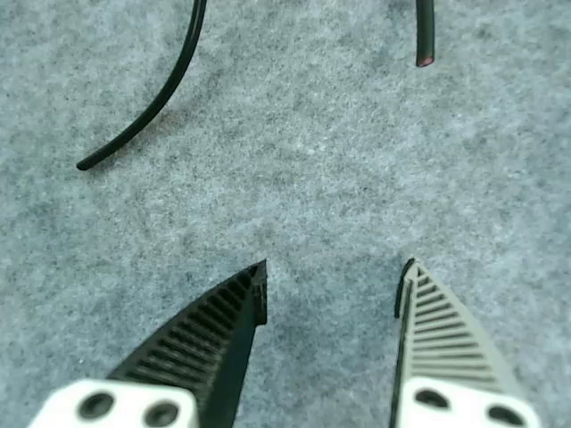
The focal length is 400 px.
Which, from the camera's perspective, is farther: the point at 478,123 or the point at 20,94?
the point at 20,94

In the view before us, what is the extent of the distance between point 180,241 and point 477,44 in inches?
4.53

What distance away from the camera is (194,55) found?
0.140 m

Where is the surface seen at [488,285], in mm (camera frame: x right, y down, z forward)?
(61, 21, 122)

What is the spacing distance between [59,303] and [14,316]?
1.8 cm

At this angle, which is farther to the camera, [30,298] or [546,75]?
[30,298]

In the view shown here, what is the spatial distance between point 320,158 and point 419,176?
0.032 meters

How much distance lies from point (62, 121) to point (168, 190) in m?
0.048

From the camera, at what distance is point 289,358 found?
130 mm

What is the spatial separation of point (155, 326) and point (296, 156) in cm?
7.6

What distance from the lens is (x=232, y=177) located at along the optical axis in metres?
0.136

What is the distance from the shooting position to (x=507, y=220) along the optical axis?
0.122 meters

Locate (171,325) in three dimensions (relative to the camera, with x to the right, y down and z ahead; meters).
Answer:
(-0.025, 0.025, 0.090)

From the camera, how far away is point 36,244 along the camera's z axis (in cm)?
14.6

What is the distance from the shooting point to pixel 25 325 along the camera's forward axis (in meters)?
0.145

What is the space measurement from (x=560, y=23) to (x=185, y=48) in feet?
0.380

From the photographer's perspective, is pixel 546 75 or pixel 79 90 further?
pixel 79 90

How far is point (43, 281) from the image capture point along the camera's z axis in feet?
0.476

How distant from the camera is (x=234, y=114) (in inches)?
5.40

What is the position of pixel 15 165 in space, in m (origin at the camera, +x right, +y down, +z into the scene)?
(-0.099, -0.018, 0.149)

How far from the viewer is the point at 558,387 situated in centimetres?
11.7
